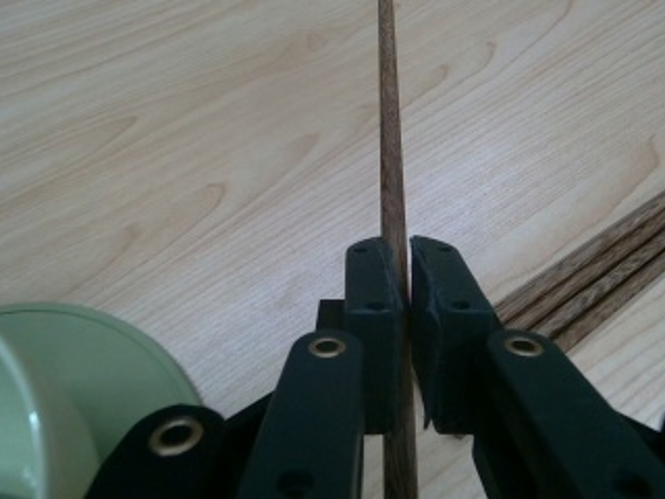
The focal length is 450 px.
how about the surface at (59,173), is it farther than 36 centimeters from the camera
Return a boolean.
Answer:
false
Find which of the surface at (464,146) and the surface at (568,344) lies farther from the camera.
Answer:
the surface at (464,146)
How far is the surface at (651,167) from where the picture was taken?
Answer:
roughly 20.2 centimeters
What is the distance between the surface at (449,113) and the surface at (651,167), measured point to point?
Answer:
roughly 9.7 centimeters
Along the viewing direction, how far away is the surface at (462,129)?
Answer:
roughly 21.7 centimeters
